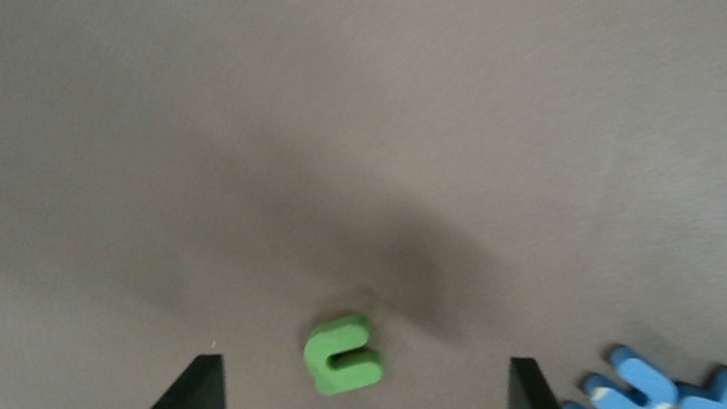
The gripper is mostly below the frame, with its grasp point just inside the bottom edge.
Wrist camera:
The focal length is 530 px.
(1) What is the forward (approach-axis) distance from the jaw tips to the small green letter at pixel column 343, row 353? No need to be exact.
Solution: 2cm
